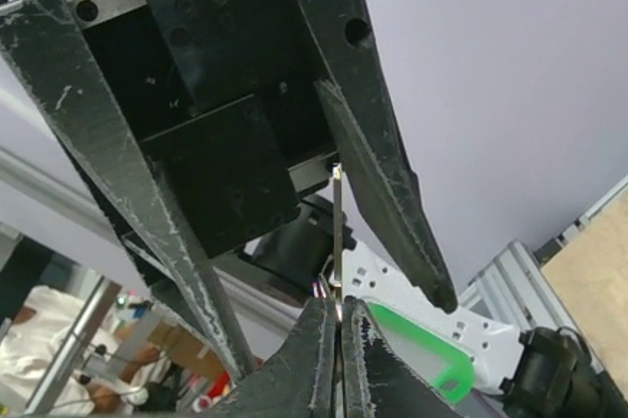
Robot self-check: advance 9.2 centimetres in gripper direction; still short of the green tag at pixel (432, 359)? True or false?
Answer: True.
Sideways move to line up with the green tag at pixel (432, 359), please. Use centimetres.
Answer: 8.1 centimetres to the right.
